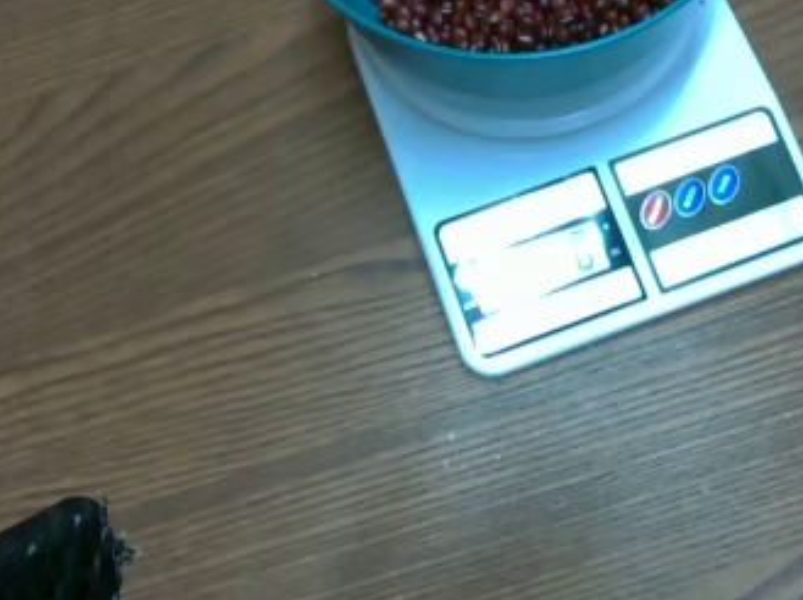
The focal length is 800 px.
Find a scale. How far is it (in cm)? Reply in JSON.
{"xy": [611, 201], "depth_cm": 30.8}
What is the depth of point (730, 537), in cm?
29.1
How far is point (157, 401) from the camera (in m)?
0.32
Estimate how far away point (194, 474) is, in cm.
30.8
